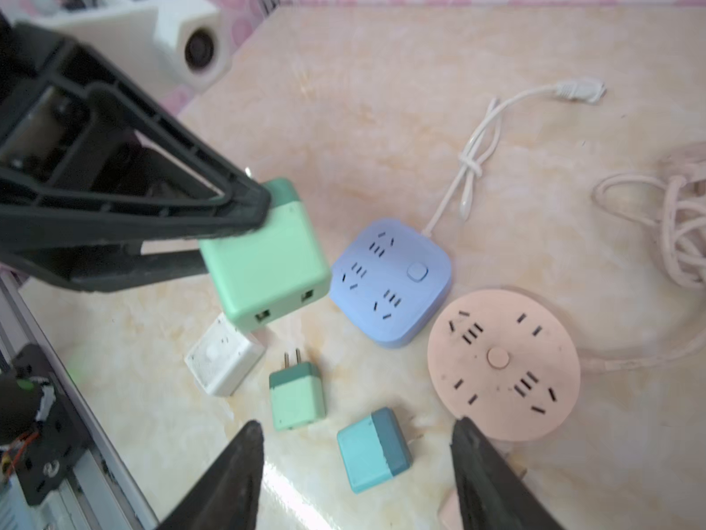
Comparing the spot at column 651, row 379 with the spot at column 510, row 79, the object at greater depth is the spot at column 510, row 79.
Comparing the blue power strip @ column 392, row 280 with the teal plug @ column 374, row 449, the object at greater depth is the blue power strip.
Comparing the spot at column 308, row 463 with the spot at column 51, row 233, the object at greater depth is the spot at column 308, row 463.
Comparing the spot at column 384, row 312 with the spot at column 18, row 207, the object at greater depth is the spot at column 384, row 312.
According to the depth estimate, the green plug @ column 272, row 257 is 10.8 centimetres from the camera.
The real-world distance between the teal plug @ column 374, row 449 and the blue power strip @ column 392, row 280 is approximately 12.4 centimetres.
